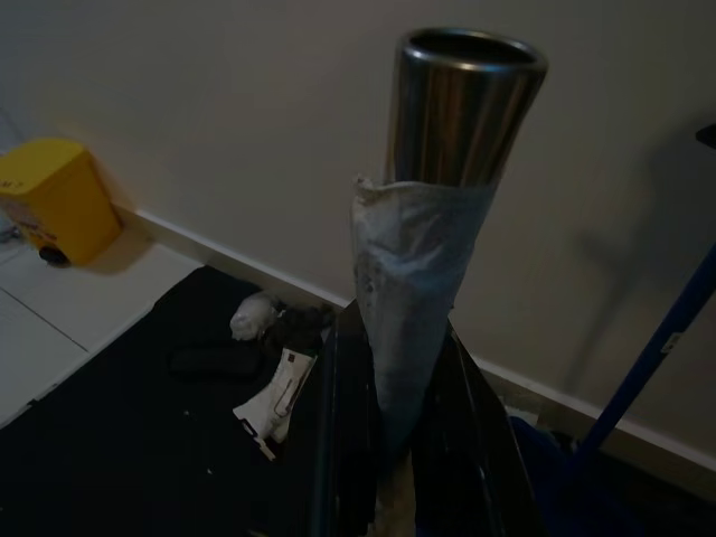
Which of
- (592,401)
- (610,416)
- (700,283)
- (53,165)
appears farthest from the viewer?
(53,165)

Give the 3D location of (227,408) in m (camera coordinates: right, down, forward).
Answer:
(-0.228, 0.240, 0.782)

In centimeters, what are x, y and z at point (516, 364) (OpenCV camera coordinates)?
(25.6, 14.7, 71.6)

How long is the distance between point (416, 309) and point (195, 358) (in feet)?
2.785

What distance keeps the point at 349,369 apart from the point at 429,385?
0.013 meters

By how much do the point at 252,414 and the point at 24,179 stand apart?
697 millimetres

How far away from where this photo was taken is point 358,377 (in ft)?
0.217

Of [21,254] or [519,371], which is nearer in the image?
[519,371]

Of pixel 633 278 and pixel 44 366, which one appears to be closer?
pixel 633 278

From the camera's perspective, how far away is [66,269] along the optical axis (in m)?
1.021

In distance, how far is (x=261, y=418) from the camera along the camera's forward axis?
0.742 metres

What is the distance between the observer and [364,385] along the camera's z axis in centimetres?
6.5

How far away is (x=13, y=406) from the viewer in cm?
79.7

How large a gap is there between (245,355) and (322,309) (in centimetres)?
16.9

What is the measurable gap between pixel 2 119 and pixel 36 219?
0.398m

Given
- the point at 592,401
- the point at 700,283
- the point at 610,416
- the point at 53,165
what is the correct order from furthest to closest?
1. the point at 53,165
2. the point at 592,401
3. the point at 610,416
4. the point at 700,283

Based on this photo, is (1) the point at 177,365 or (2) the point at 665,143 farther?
(1) the point at 177,365

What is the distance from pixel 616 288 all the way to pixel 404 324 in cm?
58.2

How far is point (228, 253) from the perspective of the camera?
3.123 ft

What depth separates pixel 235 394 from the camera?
801 mm

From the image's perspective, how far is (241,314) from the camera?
0.863 metres

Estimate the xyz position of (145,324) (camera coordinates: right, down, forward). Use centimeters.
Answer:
(-43.2, 10.7, 90.8)

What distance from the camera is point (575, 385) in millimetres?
676
